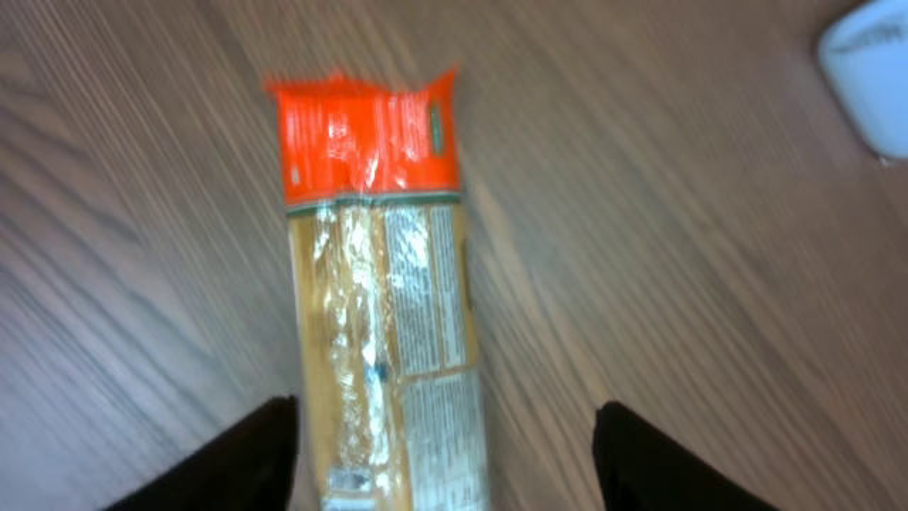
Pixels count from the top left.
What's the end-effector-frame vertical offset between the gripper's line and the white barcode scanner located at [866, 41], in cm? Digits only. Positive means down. -7.3
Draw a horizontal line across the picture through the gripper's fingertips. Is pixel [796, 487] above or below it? below
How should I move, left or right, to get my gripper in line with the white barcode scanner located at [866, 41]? right
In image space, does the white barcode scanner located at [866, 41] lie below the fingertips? no
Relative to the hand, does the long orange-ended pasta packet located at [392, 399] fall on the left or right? left
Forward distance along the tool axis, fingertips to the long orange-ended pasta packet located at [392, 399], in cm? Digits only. 8.3
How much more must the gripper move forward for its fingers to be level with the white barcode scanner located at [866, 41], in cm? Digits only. 20.4
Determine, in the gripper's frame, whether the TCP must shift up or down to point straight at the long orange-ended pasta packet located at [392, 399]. down
